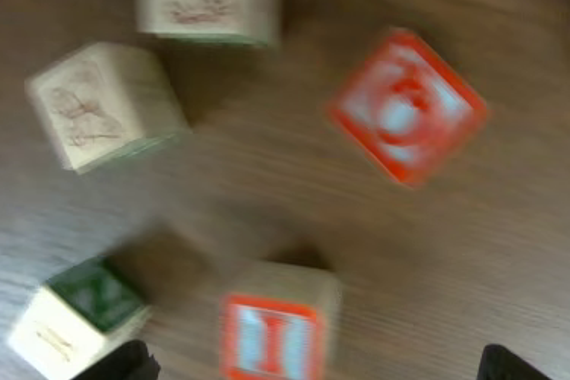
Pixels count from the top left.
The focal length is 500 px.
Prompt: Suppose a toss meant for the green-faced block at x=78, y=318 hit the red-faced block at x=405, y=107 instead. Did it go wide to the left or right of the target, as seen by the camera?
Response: right

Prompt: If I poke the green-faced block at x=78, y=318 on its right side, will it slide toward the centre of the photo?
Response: no

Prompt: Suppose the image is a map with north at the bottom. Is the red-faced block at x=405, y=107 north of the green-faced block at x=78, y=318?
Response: no

